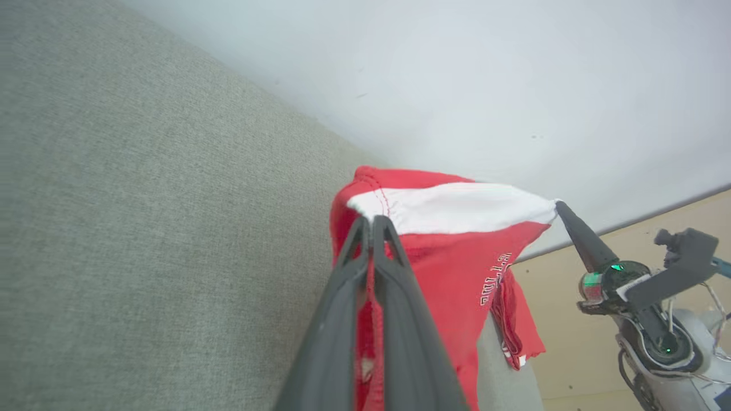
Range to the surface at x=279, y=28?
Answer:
38.6 cm
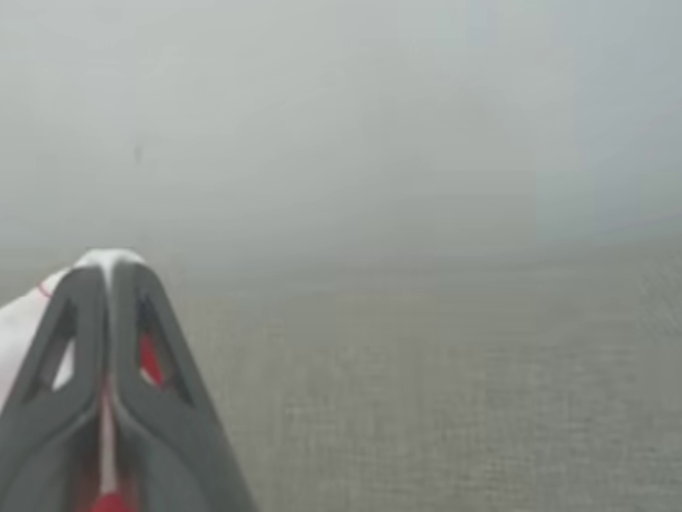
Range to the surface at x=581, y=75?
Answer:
41.2 cm
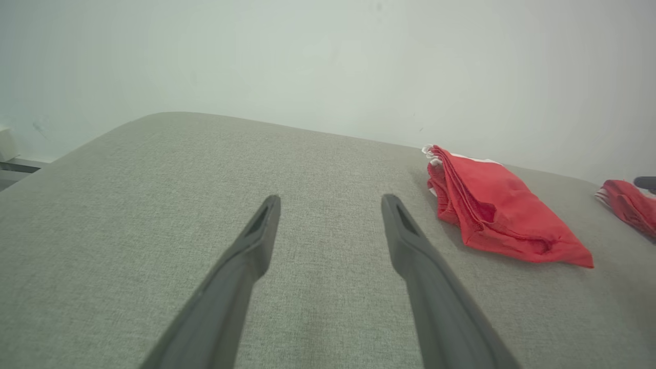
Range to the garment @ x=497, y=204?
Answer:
27.3 cm
